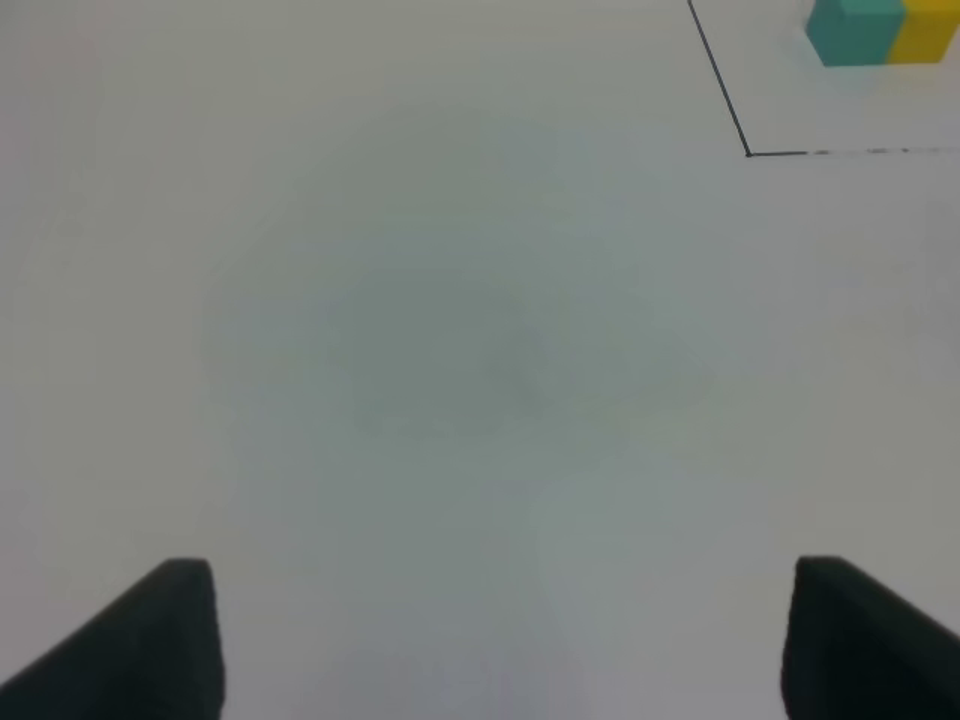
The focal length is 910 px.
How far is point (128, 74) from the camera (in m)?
0.55
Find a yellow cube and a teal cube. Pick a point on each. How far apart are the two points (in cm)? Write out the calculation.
Yellow cube: pixel (924, 36), depth ≈ 56.7 cm
Teal cube: pixel (848, 30), depth ≈ 56.2 cm
Gap in the image plane ≈ 4.9 cm
Depth gap = 56.7 - 56.2 = 0.5 cm
Total distance = √(gap in the image plane² + depth gap²) = √(4.9² + 0.5²) = 4.9 cm
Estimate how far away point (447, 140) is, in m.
0.53
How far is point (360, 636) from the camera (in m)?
0.35
